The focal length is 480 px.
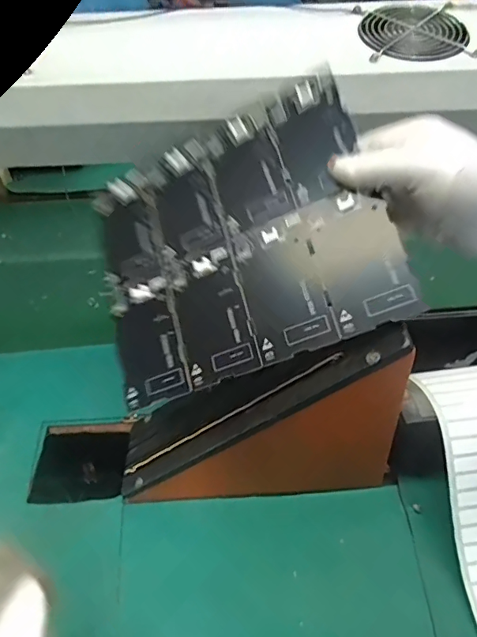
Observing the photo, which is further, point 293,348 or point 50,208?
point 50,208

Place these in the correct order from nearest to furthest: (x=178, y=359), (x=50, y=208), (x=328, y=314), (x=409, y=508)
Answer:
(x=328, y=314), (x=178, y=359), (x=409, y=508), (x=50, y=208)

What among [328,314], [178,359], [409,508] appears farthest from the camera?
[409,508]

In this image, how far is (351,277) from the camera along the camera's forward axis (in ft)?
1.061

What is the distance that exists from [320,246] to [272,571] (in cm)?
25.5

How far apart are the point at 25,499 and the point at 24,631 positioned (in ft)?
0.780

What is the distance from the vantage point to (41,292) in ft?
2.194

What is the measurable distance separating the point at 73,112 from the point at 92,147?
0.040m

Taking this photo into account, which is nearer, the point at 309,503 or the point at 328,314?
the point at 328,314

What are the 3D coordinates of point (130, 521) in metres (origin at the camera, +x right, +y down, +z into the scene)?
(-0.093, 0.174, 0.413)

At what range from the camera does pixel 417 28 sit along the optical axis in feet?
1.725

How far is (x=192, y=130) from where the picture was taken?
51.4 centimetres

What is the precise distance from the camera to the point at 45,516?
0.422 metres

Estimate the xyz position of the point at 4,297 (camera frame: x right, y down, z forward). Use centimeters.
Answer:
(-32.1, -2.9, 65.9)

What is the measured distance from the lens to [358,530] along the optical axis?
396mm

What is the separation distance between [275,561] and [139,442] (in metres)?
0.159

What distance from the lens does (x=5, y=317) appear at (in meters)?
0.621

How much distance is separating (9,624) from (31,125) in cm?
48.3

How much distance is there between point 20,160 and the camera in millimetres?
565

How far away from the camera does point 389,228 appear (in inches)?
12.53

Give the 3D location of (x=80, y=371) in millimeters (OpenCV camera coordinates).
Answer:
(-180, 60, 545)

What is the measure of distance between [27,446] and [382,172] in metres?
0.413

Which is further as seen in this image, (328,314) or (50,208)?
(50,208)
